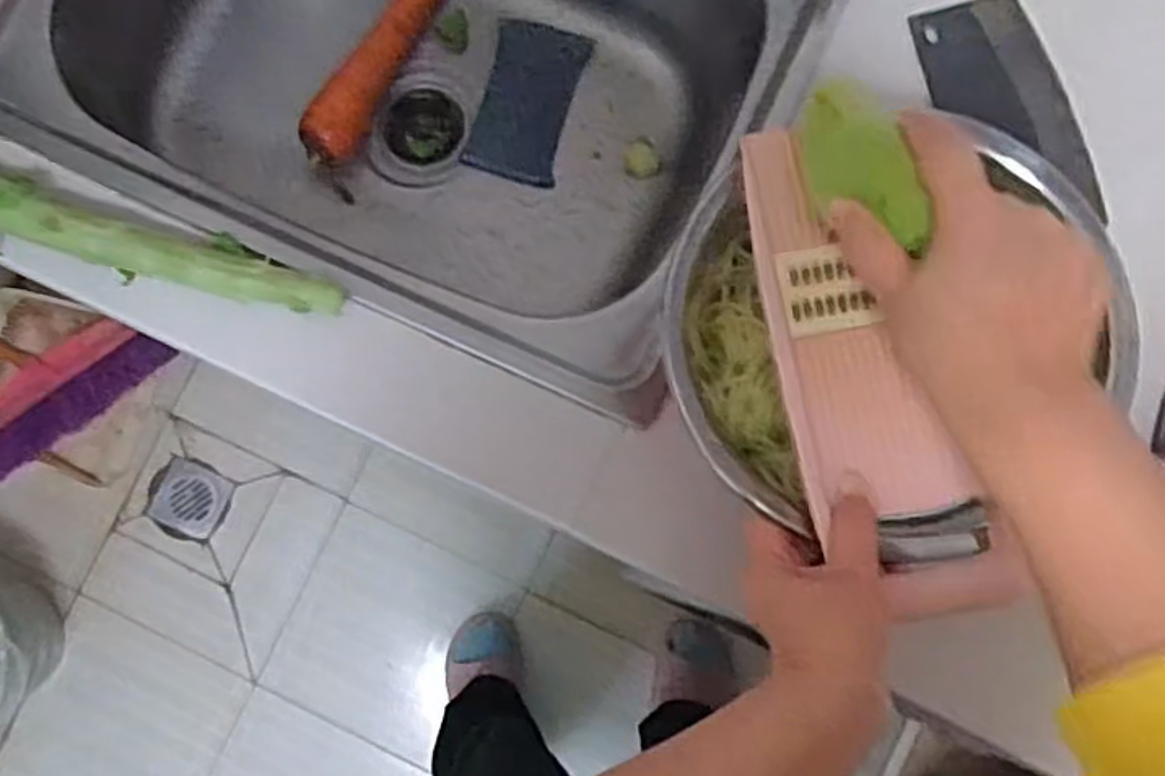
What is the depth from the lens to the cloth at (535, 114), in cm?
85.8
